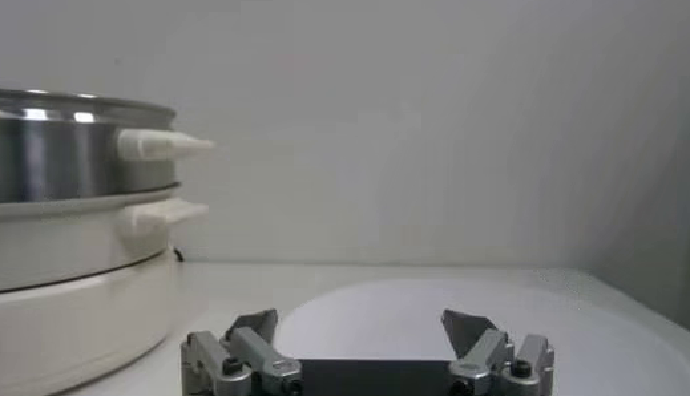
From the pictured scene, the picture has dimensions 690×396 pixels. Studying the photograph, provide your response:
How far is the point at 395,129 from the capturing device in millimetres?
676

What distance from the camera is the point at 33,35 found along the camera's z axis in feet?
2.290

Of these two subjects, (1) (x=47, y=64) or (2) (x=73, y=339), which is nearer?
(2) (x=73, y=339)

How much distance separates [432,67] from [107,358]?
559 mm

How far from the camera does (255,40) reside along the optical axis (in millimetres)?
677

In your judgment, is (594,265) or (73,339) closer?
(73,339)

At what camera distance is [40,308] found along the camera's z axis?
28.9cm

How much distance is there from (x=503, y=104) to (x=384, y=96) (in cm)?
17.8

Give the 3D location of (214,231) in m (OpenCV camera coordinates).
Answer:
(-0.214, 0.056, 0.713)

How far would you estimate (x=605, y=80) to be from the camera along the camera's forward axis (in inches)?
25.58

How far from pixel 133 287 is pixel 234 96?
1.351ft

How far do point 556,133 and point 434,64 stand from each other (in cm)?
21.3

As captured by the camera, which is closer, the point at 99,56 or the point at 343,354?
the point at 343,354

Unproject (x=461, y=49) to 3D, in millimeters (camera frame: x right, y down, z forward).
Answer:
(174, -219, 656)

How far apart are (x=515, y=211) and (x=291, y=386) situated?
613 millimetres

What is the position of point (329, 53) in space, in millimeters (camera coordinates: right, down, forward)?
(-24, -218, 670)

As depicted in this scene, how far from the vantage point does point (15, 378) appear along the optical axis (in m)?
0.284

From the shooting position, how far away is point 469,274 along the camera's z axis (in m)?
0.663

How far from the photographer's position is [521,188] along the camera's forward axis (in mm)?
677

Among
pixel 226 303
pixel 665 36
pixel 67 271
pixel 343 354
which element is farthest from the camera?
pixel 665 36

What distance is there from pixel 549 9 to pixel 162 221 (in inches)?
23.93

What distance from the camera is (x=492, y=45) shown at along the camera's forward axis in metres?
0.652

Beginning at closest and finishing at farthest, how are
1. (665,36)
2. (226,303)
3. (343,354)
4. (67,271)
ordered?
(67,271), (343,354), (226,303), (665,36)
